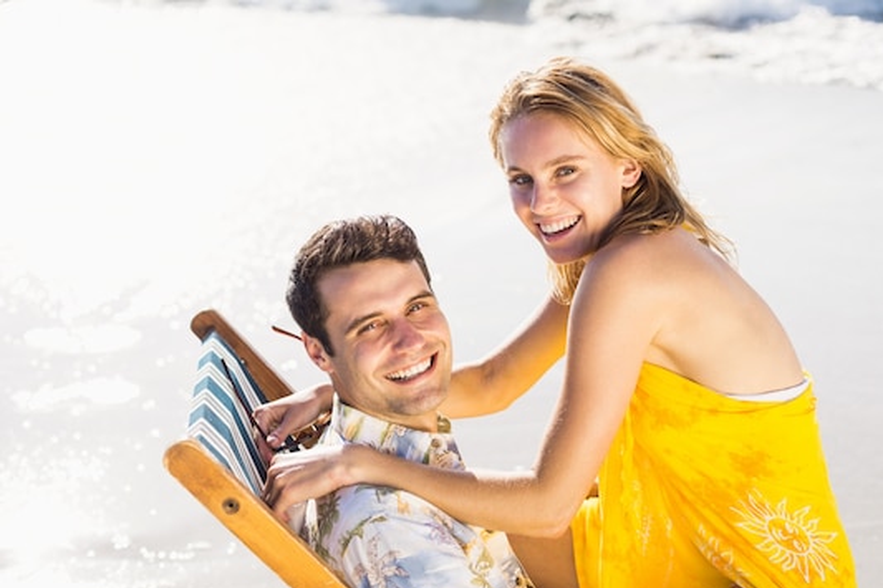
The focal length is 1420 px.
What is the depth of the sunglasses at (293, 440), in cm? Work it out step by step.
Edges: (220, 359), (327, 423)
Actual size ≈ 29.1 cm
Size in the image = √((327 − 220)² + (423 − 359)²) = 125 px
Distance = focal length × actual size / size in the image = 1420 × 29.1 / 125 = 330.6 cm
